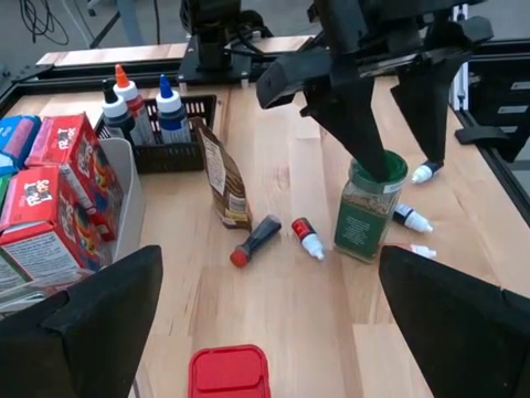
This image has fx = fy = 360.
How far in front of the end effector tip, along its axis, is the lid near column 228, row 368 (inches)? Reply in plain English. 2.9 in along the approach axis.
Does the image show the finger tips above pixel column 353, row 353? Yes.
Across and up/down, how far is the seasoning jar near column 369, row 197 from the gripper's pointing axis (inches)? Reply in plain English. Move 3.8 in to the right and 1.7 in down.
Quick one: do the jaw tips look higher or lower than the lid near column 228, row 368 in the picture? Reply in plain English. In the picture, the jaw tips appear higher than the lid near column 228, row 368.
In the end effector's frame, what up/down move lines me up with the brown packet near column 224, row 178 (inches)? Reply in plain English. In the gripper's frame, the vertical correction needed to align with the brown packet near column 224, row 178 is 1.7 in down.
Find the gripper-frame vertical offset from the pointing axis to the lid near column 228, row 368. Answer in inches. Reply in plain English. In the gripper's own frame, the vertical correction needed to align with the lid near column 228, row 368 is 4.5 in down.
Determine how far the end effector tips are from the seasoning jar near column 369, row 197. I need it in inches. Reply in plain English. It's 8.4 in.
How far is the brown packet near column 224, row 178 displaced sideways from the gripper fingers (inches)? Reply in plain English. I'd say 1.1 in to the left.
